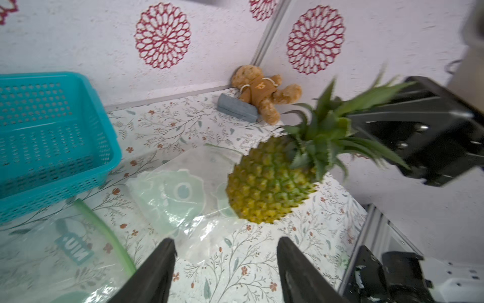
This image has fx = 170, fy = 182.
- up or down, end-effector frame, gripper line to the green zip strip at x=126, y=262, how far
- 22.4 centimetres down
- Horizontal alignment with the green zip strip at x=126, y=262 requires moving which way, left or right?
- Left
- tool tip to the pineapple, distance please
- About 15.7 centimetres
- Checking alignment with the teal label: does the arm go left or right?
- Left
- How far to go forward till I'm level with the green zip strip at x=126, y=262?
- About 12.8 centimetres
